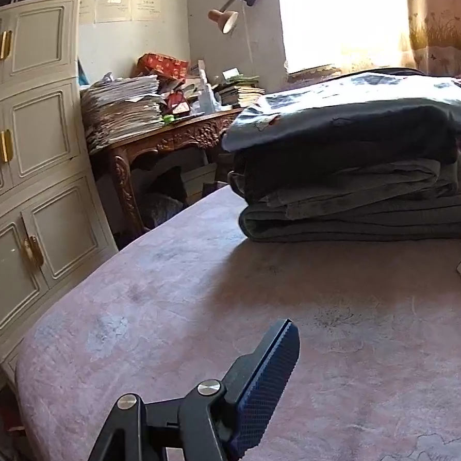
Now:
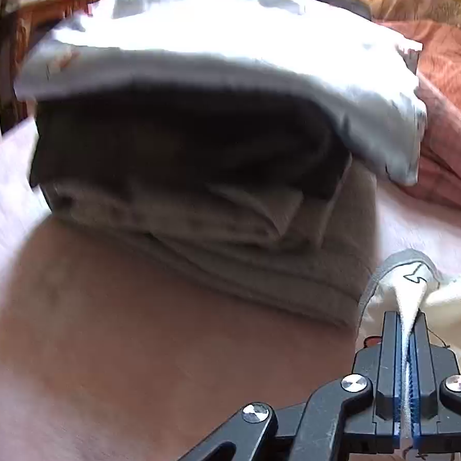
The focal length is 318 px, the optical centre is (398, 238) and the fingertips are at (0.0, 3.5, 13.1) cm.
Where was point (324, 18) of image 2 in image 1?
[409, 81]
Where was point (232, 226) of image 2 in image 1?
[410, 182]
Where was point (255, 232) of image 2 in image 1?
[423, 182]
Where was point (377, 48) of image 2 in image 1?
[444, 86]
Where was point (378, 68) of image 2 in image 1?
[451, 93]
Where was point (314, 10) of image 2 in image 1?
[400, 79]
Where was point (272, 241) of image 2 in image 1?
[433, 185]
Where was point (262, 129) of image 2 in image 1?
[412, 127]
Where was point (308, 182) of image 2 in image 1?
[441, 154]
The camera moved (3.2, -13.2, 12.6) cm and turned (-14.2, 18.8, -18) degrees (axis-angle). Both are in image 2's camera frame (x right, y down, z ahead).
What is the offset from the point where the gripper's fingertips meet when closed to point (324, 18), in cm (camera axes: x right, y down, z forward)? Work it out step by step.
Same point in image 1: (409, 81)
Lens distortion: too large to triangulate
Estimated depth ≈ 18.3 cm
Right of the camera ≈ -5.3 cm
Down from the camera ≈ -15.8 cm
Offset = (right, down, depth) − fingertips = (-5.3, -15.8, 18.3) − (0.0, 3.5, 13.1) = (-5.3, -19.3, 5.2) cm
Between the fingers? no
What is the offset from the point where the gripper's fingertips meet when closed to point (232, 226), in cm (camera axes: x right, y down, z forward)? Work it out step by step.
Same point in image 1: (410, 182)
Lens distortion: significant, but it mostly cancels in the depth
Corrected for the turn = (410, 182) rotated by (14.2, -18.8, 18) degrees = (334, 82)
Parallax in y = 82 − 226 = -144 px
Pixels from centre = 82 − 238 = -156 px
Depth = (focal length × move down − pixels from centre × move ahead) / parallax = (318 × (-13.2) − (-156) × 12.6) / (-144) = (-4197.6 − (-1965.6)) / (-144) = -2232 / (-144) = 15.5 cm
Right of the camera ≈ -9.0 cm
Down from the camera ≈ -0.7 cm
Offset = (right, down, depth) − fingertips = (-9.0, -0.7, 15.5) − (0.0, 3.5, 13.1) = (-9.0, -4.2, 2.4) cm
Between the fingers? no
